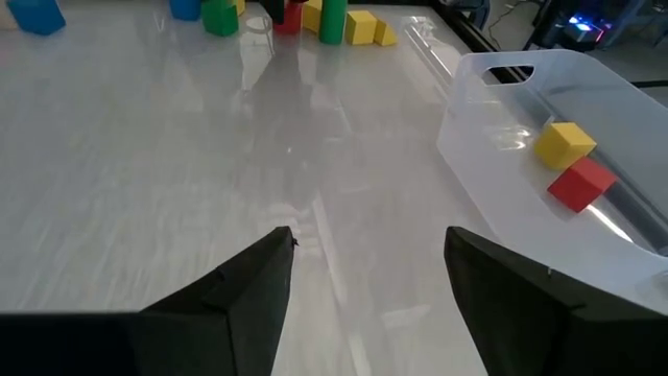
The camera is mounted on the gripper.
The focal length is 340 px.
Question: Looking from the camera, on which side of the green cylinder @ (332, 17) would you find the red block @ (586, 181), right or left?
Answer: right

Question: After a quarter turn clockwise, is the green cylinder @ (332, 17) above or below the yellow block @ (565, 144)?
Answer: above

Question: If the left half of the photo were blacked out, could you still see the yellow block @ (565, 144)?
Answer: yes

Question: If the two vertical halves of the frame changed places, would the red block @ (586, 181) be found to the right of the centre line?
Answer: no

